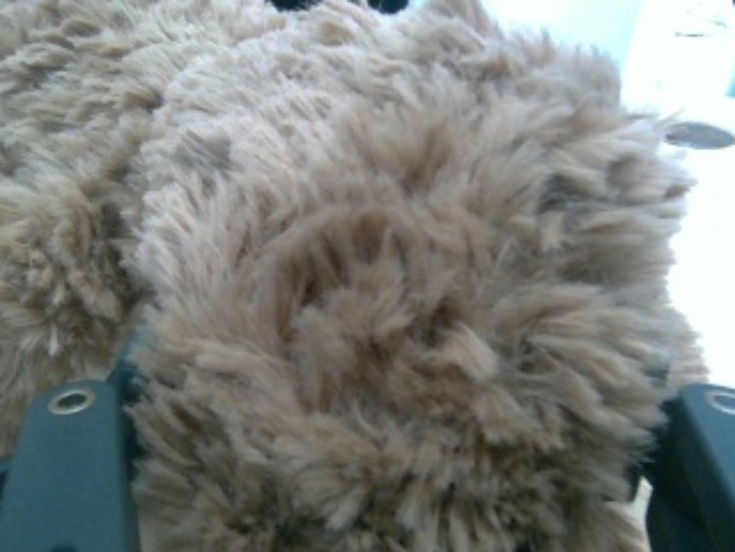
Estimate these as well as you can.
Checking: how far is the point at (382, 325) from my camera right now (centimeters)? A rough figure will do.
Its depth is about 7 cm.
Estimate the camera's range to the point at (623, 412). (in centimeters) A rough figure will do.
Roughly 7 cm from the viewpoint.
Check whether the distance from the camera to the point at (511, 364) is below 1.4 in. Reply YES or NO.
NO
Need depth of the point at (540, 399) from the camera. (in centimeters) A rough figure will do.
Depth: 7 cm.
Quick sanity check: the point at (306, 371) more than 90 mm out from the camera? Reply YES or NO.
NO
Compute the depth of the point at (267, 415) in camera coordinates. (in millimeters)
About 66 mm.
